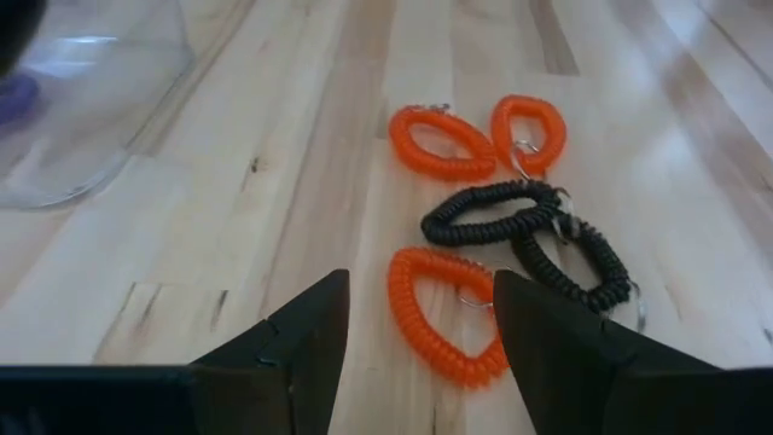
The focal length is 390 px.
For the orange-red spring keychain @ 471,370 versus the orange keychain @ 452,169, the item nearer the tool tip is the orange-red spring keychain.
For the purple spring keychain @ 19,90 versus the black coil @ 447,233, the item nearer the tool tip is the black coil.
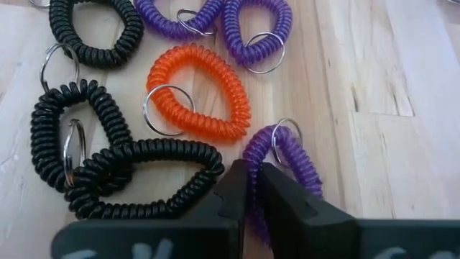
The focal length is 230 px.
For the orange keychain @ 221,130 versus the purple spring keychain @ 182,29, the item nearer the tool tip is the orange keychain.
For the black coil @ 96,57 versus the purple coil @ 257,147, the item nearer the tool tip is the purple coil.
